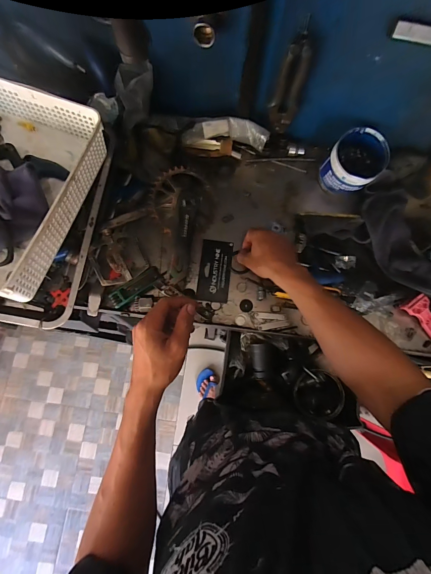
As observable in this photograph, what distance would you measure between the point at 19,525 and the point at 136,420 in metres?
1.39

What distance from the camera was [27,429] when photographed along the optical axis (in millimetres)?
1283

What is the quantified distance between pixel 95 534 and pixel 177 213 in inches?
19.18

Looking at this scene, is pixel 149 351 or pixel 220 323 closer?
pixel 149 351

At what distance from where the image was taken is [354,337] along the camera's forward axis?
388 mm

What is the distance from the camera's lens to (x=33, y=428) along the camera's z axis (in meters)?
1.28

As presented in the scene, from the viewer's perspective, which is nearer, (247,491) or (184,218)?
(247,491)

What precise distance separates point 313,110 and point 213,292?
420 millimetres

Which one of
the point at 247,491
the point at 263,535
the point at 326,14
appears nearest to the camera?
the point at 263,535

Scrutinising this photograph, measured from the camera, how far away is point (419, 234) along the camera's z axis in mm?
611

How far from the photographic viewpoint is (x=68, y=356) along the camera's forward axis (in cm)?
135.9

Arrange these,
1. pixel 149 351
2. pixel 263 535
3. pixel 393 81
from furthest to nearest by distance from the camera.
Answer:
pixel 393 81 > pixel 149 351 > pixel 263 535

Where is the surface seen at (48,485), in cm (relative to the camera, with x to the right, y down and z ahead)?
(-71.3, 84.7, 125.3)

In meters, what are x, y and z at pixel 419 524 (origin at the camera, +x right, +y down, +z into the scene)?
(0.137, 0.160, 0.197)

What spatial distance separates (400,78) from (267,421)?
0.61m

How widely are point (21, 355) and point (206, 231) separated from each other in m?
1.23

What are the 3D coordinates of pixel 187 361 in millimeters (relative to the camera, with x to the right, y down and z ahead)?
(-126, 344, 1347)

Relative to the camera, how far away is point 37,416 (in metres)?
1.29

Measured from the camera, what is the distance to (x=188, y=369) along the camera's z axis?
1.34 metres

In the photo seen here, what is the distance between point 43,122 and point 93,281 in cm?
29.5

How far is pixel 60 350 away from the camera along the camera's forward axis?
53.72 inches

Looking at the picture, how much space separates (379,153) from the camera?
59.8 cm
